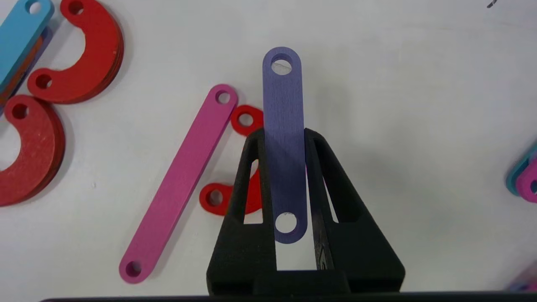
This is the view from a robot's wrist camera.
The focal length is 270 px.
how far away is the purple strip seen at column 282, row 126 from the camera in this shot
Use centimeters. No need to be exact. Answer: 12
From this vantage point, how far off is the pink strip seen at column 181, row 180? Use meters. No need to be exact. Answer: 0.16
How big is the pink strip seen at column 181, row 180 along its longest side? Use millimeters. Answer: 130
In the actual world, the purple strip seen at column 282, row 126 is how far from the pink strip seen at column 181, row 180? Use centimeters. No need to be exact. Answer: 8
